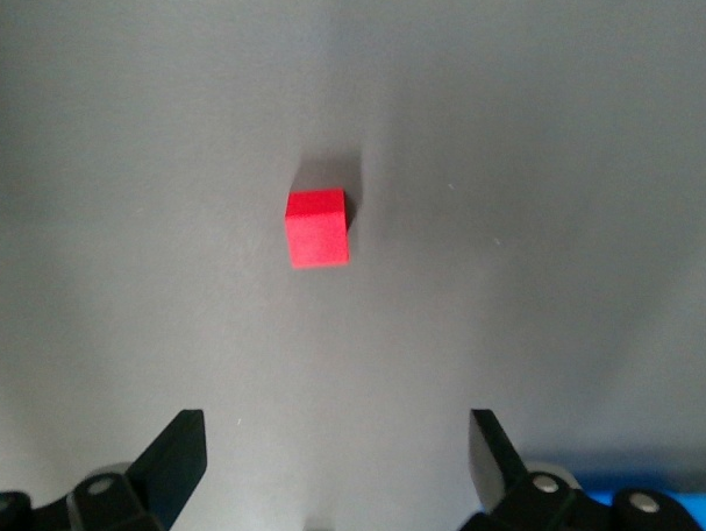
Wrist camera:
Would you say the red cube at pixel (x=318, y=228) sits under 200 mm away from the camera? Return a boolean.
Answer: False
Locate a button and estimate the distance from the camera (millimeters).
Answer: There isn't a button in this view.
